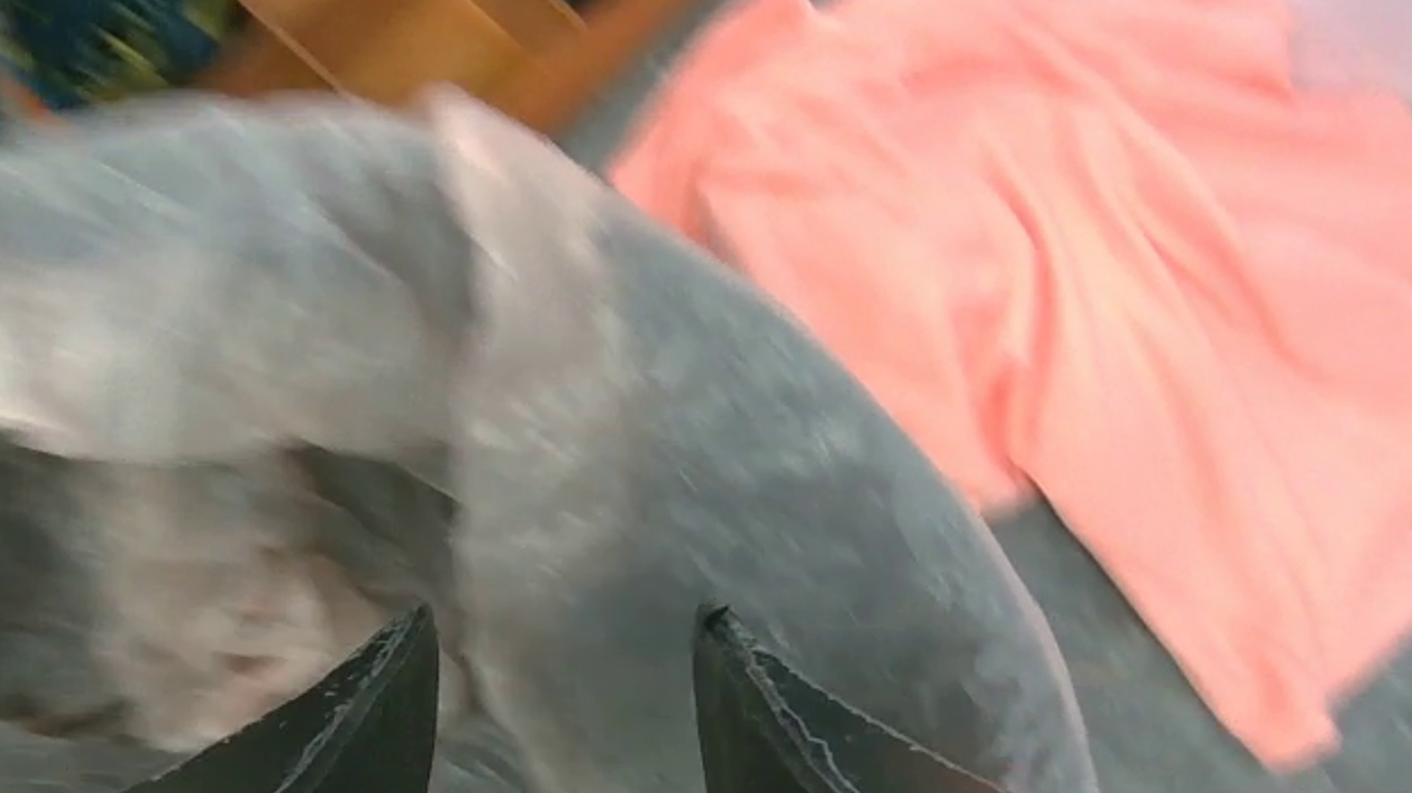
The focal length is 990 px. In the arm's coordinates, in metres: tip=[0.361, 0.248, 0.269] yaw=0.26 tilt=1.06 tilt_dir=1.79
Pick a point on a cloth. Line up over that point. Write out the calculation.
Cloth: pixel (1113, 244)
Where the gripper would land: (564, 629)
Error right in the picture ≈ 0.247 m
Error up in the picture ≈ 0.178 m
Picture right, in the arm's axes = (cos(yaw), sin(yaw)) = (cos(0.26), sin(0.26)) = (0.966, 0.257)
Picture up, in the arm's axes = (-sin(yaw), cos(yaw)) = (-0.257, 0.966)
Move = error right × picture right + error up × picture up = 0.247 × (0.966, 0.257) + 0.178 × (-0.257, 0.966) = (0.193, 0.235) m
Goal = tip + move = (0.361, 0.248) + (0.193, 0.235) = (0.554, 0.483) m
Distance to move = √(0.193² + 0.235²) = 0.304 m
Lined up to begin with (within 0.02 m)? 0.304 ≥ 0.02, so no
